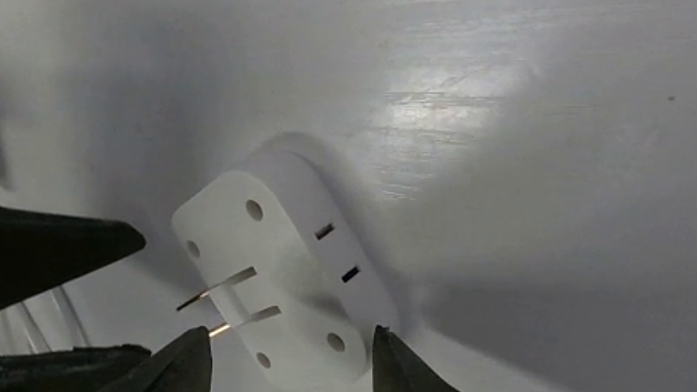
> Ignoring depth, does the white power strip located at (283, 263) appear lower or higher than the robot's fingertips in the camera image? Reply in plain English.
The white power strip located at (283, 263) is higher in the camera image.
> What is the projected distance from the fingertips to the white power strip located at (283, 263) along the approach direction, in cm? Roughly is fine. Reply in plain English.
In the gripper's forward direction, the gap from the tips to the white power strip located at (283, 263) measures 2 centimeters.
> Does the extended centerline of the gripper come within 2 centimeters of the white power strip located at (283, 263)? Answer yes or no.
yes
